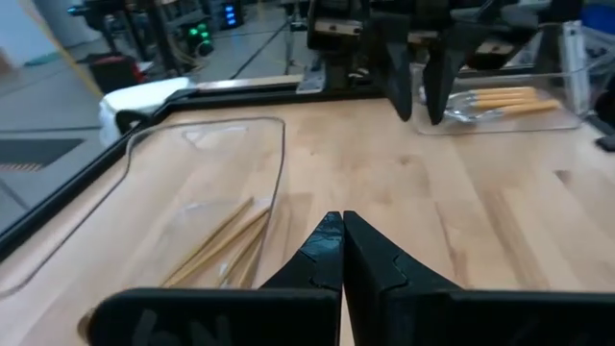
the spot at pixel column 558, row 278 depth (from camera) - 10.0 inches.
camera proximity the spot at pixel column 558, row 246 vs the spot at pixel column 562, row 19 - The spot at pixel column 558, row 246.
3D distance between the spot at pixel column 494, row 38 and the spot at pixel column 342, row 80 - 14.6 inches.
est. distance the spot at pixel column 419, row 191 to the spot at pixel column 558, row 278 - 5.9 inches.
